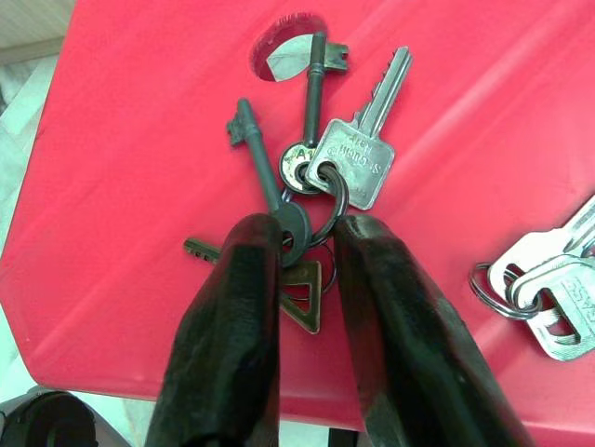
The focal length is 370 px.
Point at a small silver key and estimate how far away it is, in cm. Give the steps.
Pixel: (351, 144)
Endpoints: (344, 177), (405, 46)
Apparent span = sqrt((405 - 344)^2 + (177 - 46)^2) = 145 px
Real span ≈ 4.4 cm
Distance = focal length * real span / apparent span = 370 * 4.4 / 145 = 11.2 cm
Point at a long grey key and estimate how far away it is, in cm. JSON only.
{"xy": [290, 214], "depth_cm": 12.0}
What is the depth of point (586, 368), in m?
0.087
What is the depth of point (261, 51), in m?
0.150
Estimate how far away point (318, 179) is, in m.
0.117
